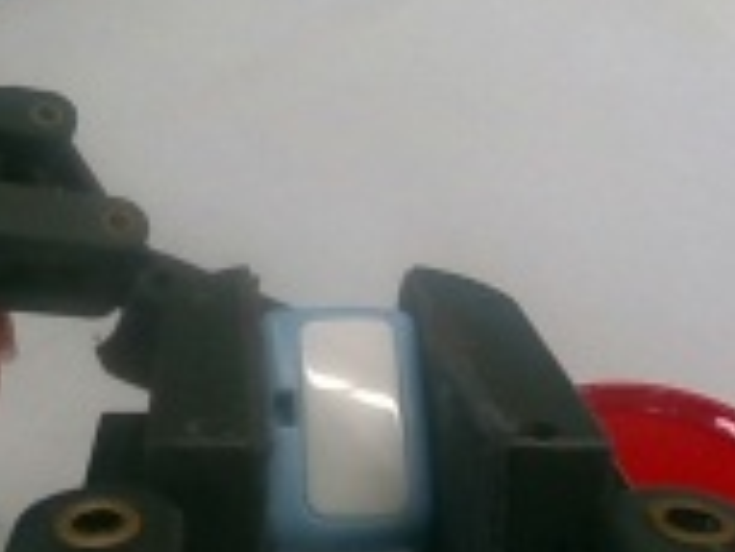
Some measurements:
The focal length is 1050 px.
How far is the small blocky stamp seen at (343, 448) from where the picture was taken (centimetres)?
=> 8.8
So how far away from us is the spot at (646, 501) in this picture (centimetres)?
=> 7.5
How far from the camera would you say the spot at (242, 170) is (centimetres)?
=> 35.0
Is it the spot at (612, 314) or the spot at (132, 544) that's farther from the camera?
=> spot at (612, 314)
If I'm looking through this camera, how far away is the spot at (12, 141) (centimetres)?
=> 14.6
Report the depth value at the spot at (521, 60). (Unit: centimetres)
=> 38.9
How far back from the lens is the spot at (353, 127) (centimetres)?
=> 36.5
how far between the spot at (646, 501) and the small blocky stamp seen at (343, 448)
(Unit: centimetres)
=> 2.5
